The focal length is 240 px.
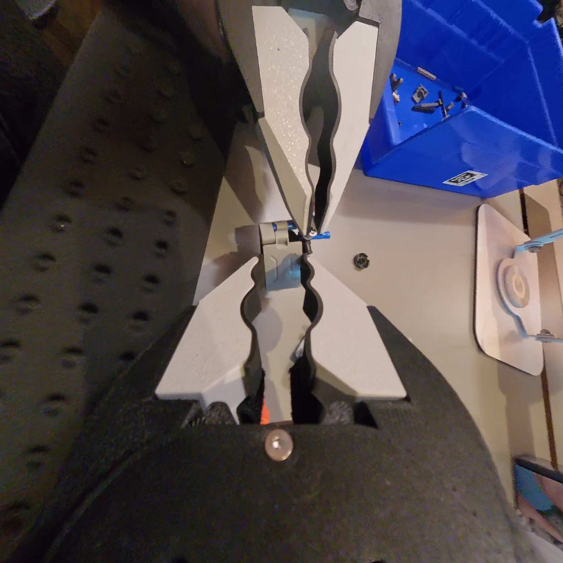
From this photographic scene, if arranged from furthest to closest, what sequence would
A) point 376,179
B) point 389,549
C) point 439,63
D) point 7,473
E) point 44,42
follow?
point 439,63
point 376,179
point 44,42
point 7,473
point 389,549

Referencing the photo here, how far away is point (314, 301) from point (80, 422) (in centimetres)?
12.6

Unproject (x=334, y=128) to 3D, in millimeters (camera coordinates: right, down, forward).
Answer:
(28, -81, 125)

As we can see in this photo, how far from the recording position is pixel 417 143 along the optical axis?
0.660ft

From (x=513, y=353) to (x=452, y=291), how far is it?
0.137 meters

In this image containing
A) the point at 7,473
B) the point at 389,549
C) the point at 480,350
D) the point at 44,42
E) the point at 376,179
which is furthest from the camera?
the point at 480,350

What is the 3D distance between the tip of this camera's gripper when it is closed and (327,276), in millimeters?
48

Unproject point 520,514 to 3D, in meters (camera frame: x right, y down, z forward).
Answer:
(0.272, 0.266, 0.269)

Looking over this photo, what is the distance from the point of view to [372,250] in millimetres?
246

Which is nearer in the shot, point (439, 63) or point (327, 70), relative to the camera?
point (327, 70)

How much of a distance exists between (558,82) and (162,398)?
0.541 meters

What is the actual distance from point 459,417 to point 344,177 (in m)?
0.121

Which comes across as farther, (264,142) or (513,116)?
(513,116)

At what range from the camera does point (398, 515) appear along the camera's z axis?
0.041 meters

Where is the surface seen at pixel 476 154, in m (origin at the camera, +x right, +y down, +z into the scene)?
(0.189, -0.123, 0.228)

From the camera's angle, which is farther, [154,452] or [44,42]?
[44,42]

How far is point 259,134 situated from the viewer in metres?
0.124

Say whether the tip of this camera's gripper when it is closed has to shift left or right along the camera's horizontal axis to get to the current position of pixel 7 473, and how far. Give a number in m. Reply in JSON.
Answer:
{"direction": "left", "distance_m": 0.118}

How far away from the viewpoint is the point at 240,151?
0.199 metres

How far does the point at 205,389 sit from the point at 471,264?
38.1cm

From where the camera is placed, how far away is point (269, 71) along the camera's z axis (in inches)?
4.28

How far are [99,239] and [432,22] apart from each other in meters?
0.435

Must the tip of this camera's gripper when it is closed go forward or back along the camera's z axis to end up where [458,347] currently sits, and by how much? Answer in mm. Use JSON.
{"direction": "forward", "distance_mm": 127}

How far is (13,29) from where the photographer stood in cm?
12.0

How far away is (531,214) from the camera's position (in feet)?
1.411

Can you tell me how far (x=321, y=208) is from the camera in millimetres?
142

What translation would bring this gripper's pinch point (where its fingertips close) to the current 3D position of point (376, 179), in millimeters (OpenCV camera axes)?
(107, -101, 115)
